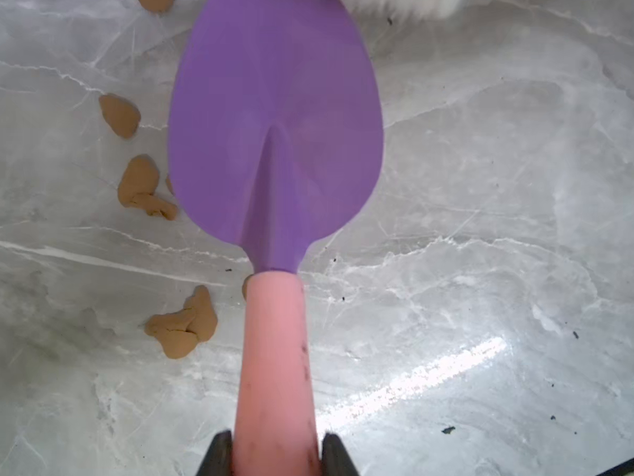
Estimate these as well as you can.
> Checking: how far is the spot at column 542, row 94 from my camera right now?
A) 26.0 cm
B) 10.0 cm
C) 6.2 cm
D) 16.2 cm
A
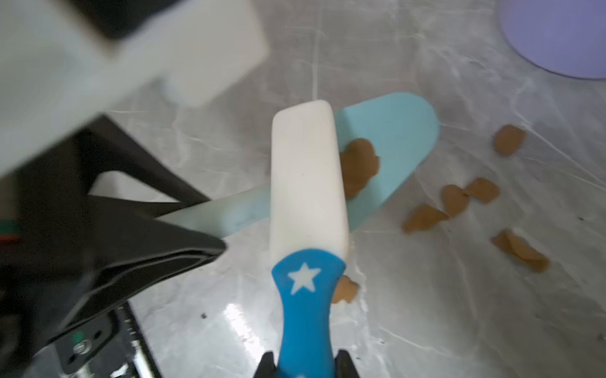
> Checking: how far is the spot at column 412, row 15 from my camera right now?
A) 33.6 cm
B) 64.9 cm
A
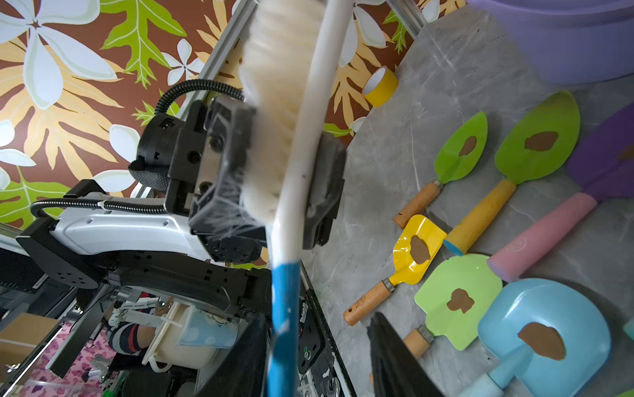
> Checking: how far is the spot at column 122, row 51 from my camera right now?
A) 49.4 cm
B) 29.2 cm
A
